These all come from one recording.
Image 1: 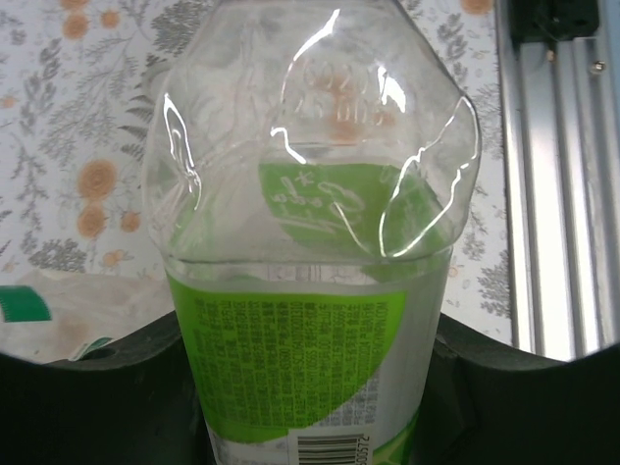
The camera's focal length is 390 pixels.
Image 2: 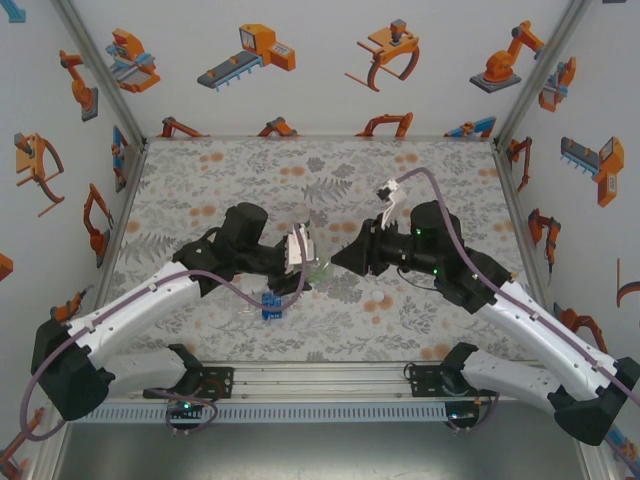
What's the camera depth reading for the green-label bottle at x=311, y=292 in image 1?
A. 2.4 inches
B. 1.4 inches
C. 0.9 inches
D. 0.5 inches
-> A
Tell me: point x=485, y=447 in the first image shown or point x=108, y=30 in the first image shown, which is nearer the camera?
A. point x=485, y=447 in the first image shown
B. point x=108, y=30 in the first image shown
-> A
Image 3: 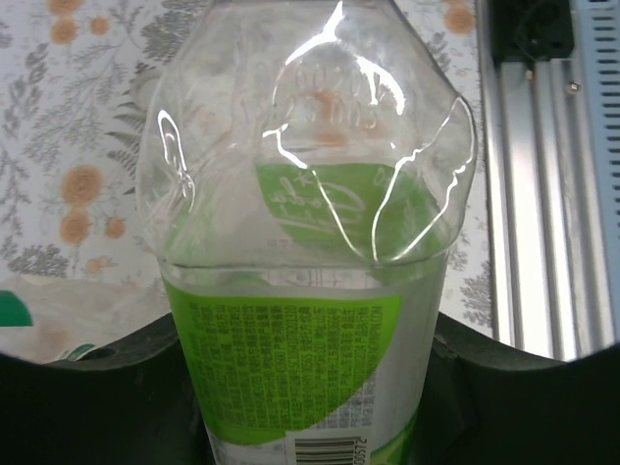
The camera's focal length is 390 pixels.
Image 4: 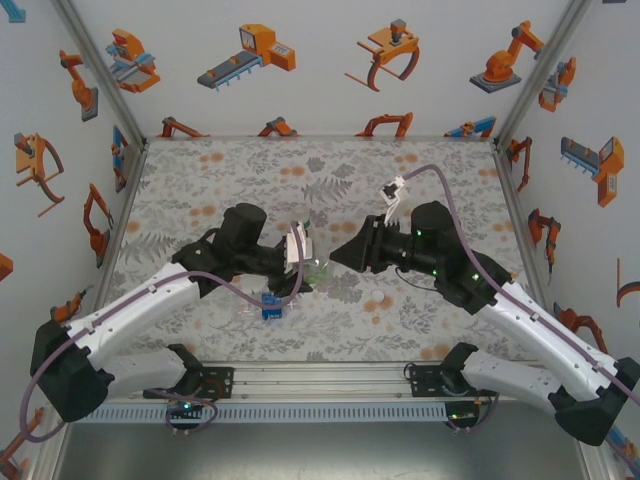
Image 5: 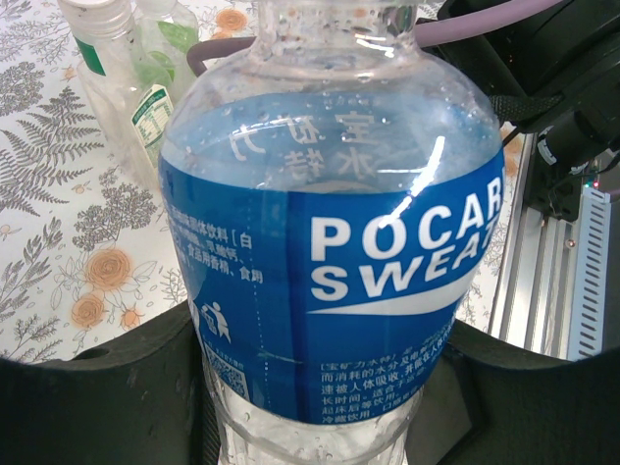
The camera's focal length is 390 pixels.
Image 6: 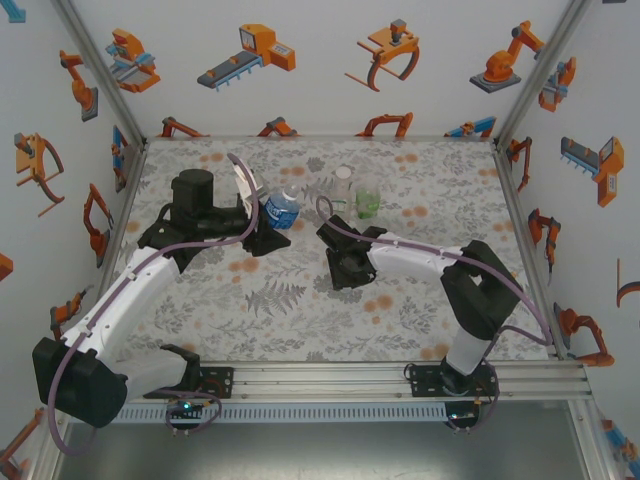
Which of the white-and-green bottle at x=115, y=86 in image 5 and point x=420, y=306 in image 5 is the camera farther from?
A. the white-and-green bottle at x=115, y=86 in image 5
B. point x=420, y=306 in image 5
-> A
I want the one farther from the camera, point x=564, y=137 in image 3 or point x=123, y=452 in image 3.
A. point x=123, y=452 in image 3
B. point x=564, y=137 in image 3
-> B
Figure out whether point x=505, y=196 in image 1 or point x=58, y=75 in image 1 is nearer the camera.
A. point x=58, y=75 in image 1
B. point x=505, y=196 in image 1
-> B
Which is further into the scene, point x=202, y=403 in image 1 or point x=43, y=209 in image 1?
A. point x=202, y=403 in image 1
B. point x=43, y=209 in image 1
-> B
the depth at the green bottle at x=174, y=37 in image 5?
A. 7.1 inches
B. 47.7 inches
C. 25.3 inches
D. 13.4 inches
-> D
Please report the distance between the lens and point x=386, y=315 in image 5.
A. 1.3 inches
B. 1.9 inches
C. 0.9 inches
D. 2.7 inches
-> D
